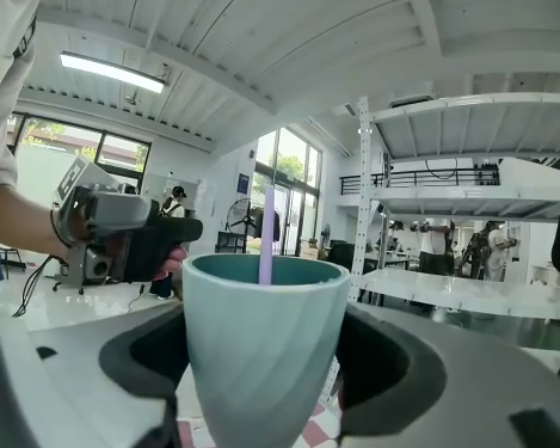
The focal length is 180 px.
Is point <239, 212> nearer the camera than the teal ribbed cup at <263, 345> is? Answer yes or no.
no
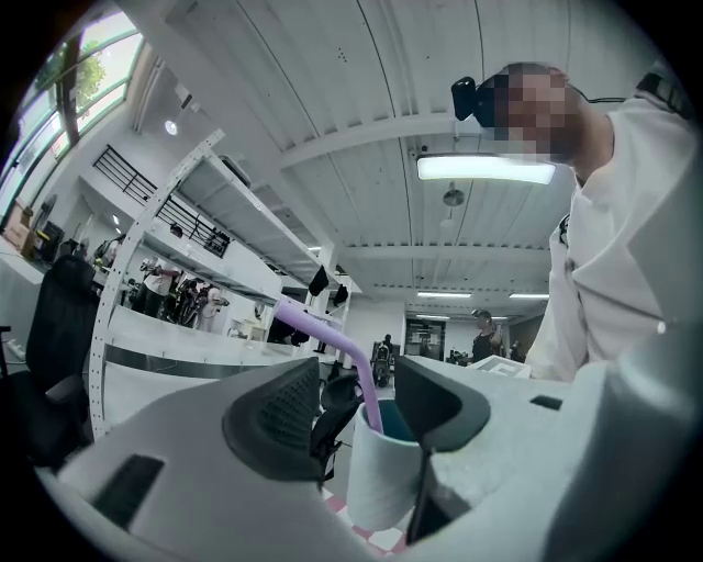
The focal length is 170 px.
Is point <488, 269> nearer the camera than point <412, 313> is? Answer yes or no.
yes
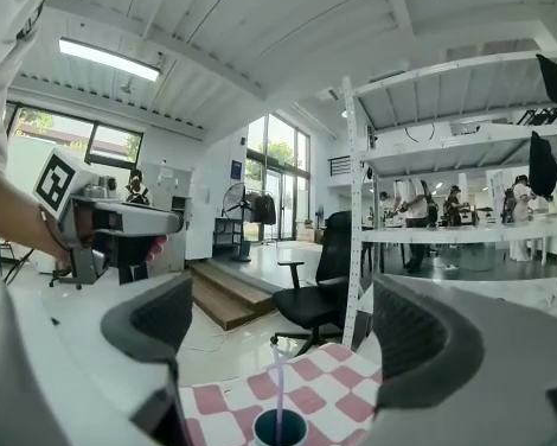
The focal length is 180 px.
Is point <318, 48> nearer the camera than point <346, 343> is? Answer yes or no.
no
